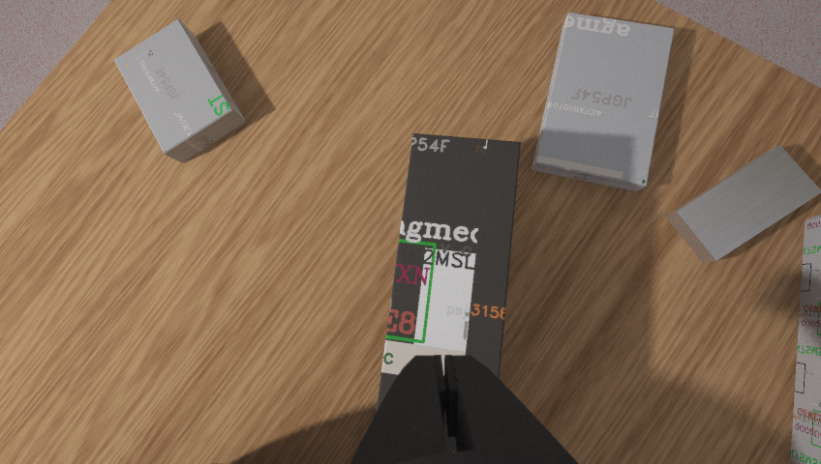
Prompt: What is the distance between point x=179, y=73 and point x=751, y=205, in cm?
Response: 34.8

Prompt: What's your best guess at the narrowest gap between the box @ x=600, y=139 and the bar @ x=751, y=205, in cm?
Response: 2.1

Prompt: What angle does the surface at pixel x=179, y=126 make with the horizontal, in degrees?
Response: 0

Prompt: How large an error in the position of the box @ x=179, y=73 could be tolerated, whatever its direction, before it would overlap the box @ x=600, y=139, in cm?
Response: 18.8

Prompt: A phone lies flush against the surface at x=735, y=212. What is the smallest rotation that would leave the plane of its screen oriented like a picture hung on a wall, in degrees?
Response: 90

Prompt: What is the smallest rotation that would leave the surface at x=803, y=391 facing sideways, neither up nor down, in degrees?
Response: 0

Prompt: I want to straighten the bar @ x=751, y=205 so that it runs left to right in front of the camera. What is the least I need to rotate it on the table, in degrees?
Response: 32

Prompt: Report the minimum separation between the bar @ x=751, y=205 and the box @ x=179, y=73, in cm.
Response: 26.8

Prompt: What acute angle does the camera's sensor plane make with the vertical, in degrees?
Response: 79

